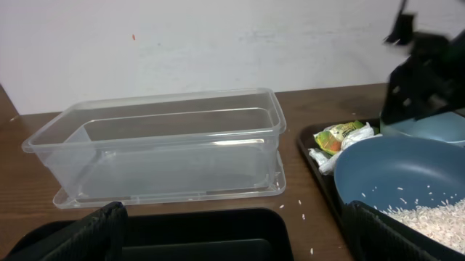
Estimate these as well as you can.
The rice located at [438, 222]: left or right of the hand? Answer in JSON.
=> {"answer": "right"}
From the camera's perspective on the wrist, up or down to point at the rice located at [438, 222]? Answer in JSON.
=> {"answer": "down"}
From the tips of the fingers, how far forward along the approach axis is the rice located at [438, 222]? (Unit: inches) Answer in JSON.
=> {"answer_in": 4.5}
